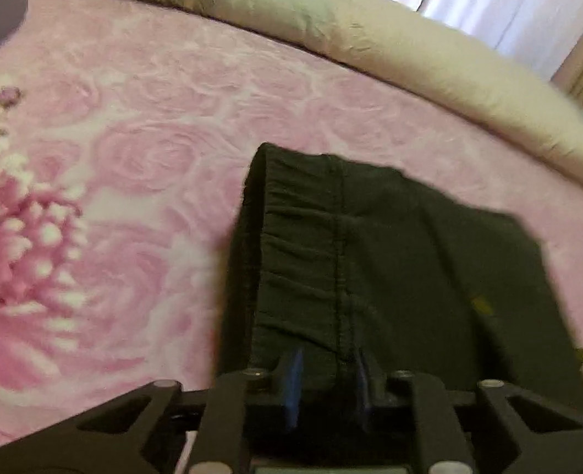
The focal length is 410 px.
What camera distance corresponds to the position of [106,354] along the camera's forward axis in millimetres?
205

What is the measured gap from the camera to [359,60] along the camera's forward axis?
0.707 meters

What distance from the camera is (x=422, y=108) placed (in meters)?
0.715

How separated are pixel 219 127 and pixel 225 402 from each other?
36.0 cm

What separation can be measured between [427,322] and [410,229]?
62 millimetres

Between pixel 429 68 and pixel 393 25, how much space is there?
0.397ft

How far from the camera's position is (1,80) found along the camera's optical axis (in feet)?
1.150

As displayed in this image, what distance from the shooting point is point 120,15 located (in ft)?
1.910

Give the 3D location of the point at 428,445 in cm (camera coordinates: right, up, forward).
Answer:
(2.3, -3.6, 6.3)

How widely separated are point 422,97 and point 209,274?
646 millimetres

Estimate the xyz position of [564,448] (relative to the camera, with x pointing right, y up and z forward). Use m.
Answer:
(0.047, -0.037, 0.055)

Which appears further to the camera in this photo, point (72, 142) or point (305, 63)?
point (305, 63)

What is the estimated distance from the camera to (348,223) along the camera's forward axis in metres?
0.219

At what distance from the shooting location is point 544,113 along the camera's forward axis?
79.4 cm

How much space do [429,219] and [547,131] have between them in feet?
2.406

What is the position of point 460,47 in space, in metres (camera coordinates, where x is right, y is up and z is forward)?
(0.397, 0.466, 0.877)

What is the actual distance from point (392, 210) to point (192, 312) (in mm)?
134

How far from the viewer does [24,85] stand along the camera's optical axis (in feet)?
1.174

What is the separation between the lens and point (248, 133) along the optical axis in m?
0.423

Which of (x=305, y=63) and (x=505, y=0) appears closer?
(x=305, y=63)

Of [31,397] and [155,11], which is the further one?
[155,11]

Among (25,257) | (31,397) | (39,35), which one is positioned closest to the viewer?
(31,397)

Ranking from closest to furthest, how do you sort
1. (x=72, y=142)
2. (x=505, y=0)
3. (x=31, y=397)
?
(x=31, y=397), (x=72, y=142), (x=505, y=0)
